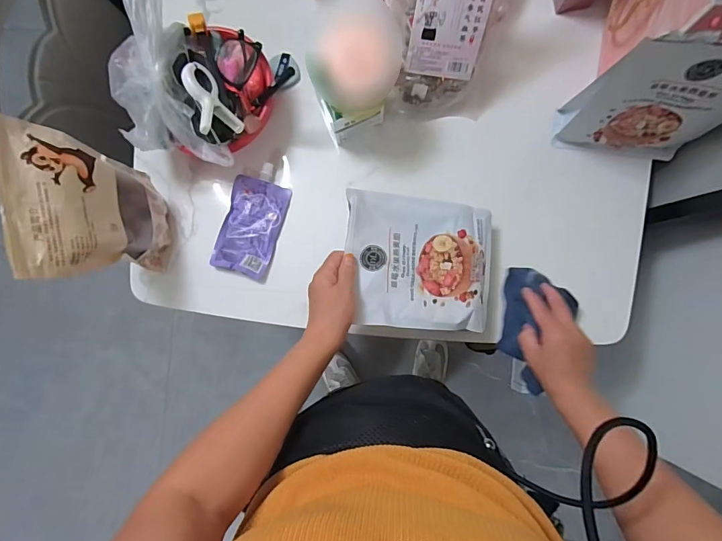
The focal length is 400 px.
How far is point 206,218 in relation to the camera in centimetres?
63.1

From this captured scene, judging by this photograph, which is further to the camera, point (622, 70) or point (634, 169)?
point (634, 169)

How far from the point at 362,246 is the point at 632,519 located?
0.375m

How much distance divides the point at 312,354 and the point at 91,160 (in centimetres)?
36.5

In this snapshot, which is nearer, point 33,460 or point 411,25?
point 411,25

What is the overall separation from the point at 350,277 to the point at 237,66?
0.347 metres

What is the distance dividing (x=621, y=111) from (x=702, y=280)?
0.954 feet

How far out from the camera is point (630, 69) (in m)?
0.456

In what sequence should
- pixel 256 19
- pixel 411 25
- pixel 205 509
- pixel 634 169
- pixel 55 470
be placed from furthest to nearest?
1. pixel 55 470
2. pixel 256 19
3. pixel 634 169
4. pixel 411 25
5. pixel 205 509

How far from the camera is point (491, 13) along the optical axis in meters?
0.519

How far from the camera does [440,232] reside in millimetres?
531

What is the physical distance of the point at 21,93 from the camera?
56.6 centimetres

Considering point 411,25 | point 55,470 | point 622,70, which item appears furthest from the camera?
point 55,470

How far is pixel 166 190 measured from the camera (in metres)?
0.630

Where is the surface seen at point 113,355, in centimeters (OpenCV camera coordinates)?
(-86.4, 29.7, 135.7)

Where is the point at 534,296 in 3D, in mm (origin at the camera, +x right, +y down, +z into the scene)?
(230, 36, 547)

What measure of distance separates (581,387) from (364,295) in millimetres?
270

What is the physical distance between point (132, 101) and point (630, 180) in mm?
692

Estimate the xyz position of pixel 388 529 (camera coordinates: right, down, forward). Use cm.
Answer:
(1.7, 16.3, 24.8)

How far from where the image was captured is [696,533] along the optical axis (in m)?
0.318

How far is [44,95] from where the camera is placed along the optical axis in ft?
1.932

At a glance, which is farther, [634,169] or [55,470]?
[55,470]

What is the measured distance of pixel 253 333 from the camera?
1372mm
